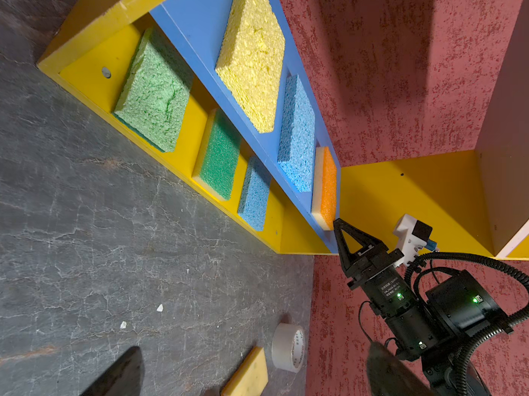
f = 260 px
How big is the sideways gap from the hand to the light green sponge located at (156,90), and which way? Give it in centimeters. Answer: Approximately 10.8 centimeters left.
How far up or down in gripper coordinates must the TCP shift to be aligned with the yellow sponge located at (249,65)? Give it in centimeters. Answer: Shift 9.5 centimeters up.
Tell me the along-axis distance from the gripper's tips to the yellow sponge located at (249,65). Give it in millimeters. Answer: Close to 185 millimeters.
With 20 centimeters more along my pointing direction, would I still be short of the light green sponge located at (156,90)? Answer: Yes.
